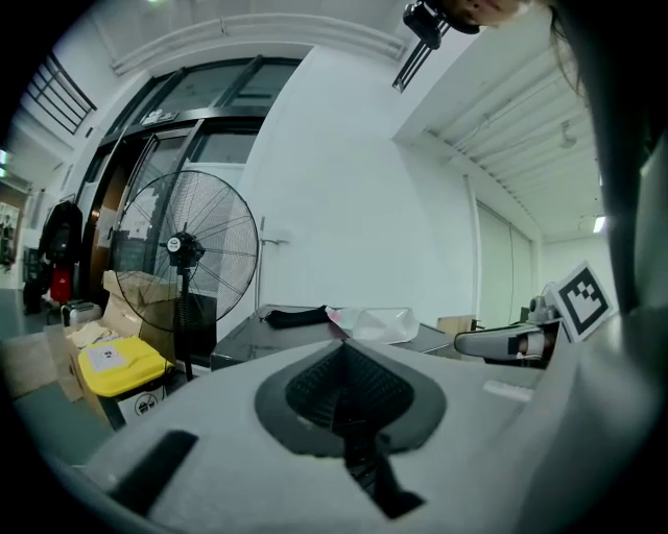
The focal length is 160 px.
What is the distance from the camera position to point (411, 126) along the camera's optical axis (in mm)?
1056

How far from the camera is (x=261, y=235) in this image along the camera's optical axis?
903 mm

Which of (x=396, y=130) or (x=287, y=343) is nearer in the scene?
(x=287, y=343)

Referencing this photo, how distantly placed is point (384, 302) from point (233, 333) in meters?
0.98

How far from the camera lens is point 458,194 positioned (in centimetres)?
141.4

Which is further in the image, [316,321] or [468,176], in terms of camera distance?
[468,176]

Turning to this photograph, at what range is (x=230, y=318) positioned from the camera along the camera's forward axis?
0.82 m

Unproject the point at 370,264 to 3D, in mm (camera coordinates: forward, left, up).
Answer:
(1081, -229, 3)

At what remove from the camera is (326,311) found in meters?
0.55

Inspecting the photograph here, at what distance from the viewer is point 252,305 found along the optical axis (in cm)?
85.2

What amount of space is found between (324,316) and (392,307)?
29.81 inches

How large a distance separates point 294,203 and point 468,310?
1.89 m

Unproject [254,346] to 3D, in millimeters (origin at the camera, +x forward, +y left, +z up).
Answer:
(268, 163, -162)

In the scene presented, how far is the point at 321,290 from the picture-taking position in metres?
0.99

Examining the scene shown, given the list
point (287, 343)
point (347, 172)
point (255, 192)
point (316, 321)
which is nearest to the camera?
point (287, 343)

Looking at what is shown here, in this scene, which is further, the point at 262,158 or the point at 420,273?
the point at 420,273

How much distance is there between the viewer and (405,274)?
114.7cm

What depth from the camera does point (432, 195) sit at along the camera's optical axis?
4.234 ft

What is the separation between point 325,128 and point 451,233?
149.0 centimetres

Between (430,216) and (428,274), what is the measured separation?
1.730 ft

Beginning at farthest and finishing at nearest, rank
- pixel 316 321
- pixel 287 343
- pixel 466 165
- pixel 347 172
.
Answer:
pixel 466 165 → pixel 347 172 → pixel 316 321 → pixel 287 343

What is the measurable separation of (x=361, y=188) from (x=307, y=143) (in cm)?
56.0

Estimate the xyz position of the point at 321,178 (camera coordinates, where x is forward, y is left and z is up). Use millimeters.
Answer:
(1043, 108, 618)
